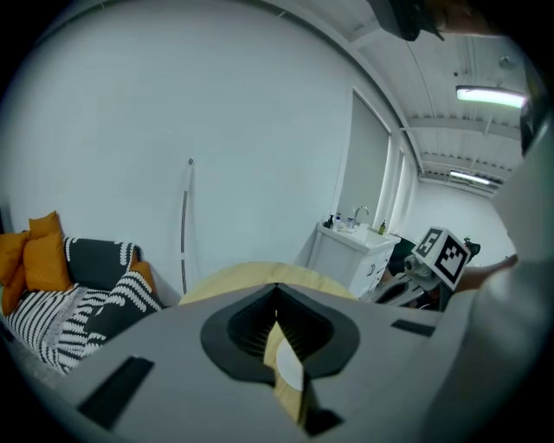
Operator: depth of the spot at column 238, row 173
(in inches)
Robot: It's 29.2 in away.
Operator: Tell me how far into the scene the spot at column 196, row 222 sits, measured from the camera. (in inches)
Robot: Estimated at 27.9 in.
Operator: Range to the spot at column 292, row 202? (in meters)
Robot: It's roughly 0.972 m from the lens.
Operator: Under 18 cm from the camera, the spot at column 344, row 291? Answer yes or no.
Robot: no
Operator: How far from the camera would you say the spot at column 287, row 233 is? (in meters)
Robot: I'd estimate 1.035 m.
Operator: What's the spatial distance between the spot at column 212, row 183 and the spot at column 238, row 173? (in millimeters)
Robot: Looks like 164 mm.
